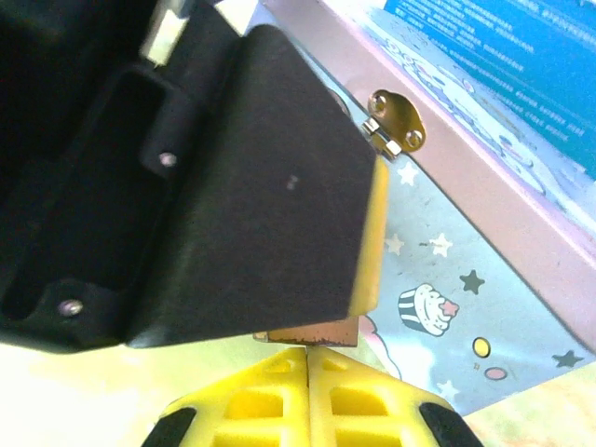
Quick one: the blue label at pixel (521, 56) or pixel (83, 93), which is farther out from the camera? The blue label at pixel (521, 56)
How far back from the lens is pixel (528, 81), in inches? 8.8 inches
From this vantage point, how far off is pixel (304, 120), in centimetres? 6.7 centimetres
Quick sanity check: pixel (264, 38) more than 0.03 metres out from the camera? Yes
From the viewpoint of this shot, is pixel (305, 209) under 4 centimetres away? No
